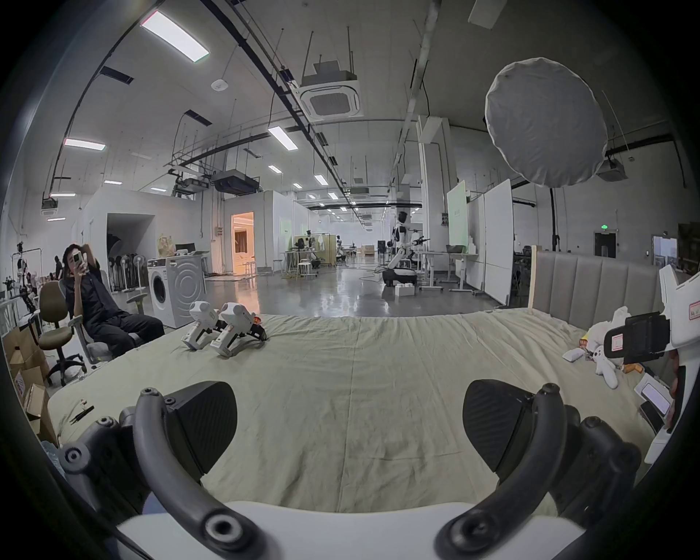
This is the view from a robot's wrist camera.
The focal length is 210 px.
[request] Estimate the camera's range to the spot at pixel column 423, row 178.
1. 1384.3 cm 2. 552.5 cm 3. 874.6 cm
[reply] 2.
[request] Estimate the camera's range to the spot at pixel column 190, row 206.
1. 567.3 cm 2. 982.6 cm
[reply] 1.
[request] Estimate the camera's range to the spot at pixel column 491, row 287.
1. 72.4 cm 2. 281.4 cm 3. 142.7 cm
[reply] 2.
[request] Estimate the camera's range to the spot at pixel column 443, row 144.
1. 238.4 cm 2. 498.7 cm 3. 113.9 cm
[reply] 2.
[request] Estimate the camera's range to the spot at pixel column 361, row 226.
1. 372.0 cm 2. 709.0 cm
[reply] 2.
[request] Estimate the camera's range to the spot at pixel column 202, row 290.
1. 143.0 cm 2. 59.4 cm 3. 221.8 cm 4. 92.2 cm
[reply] 3.
